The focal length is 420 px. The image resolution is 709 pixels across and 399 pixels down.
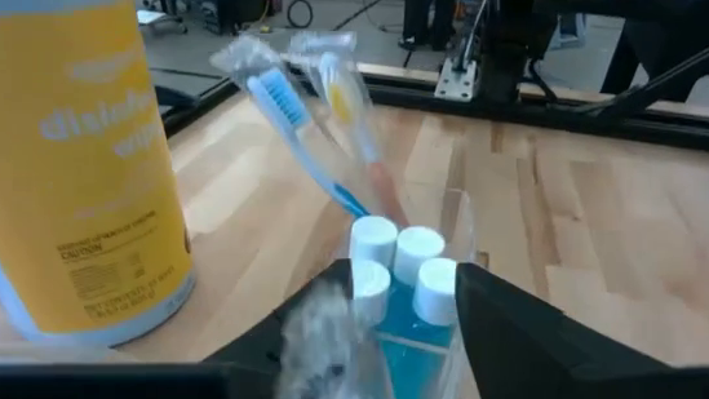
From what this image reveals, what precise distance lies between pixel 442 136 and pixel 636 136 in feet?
0.806

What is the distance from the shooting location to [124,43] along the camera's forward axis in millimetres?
196

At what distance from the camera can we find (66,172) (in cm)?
19.5

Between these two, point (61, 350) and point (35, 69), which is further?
point (61, 350)

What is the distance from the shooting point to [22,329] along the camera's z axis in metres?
0.238

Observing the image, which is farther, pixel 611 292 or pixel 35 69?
pixel 611 292

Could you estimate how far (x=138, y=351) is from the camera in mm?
244

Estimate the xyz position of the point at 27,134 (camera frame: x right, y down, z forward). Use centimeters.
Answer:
(-13.9, -2.8, 18.1)

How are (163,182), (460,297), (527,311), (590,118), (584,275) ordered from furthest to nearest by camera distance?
(590,118) → (584,275) → (163,182) → (460,297) → (527,311)

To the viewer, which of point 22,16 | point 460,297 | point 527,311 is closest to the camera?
point 527,311

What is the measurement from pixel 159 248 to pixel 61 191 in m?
0.063

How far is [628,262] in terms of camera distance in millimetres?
323

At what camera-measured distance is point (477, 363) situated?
3.51 inches

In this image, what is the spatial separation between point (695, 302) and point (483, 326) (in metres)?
0.303

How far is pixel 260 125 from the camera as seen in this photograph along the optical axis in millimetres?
516

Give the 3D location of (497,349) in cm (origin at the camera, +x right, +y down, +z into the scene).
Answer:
(2.8, 2.9, 7.9)

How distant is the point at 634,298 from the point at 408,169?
0.752 feet

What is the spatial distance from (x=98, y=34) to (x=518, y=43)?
44.1 cm

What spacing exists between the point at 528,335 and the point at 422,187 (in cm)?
34.4

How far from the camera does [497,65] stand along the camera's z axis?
50.4 centimetres

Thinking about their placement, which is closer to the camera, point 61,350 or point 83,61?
point 83,61

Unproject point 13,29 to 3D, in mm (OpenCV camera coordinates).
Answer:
(-128, -64, 160)

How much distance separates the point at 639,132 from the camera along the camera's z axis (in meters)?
0.504
